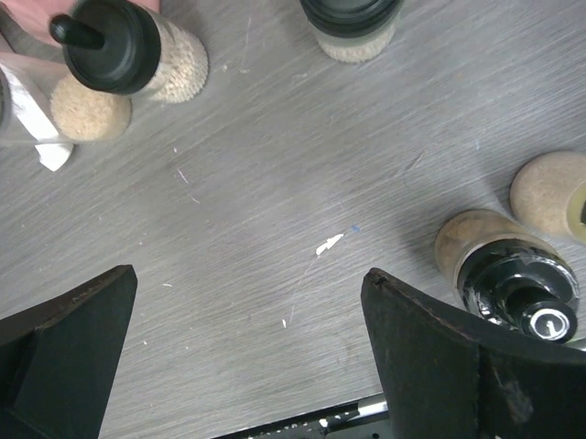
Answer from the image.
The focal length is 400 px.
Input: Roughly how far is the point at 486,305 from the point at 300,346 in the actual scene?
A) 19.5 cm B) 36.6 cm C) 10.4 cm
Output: A
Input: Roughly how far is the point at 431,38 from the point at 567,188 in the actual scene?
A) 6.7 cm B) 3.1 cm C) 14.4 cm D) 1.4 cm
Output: C
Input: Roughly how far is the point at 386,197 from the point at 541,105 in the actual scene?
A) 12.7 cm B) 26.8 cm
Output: A
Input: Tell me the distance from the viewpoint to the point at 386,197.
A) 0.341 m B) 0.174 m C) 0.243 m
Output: A
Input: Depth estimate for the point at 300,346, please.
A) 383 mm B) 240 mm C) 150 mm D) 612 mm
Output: A
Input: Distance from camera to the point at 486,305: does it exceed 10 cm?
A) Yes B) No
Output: A
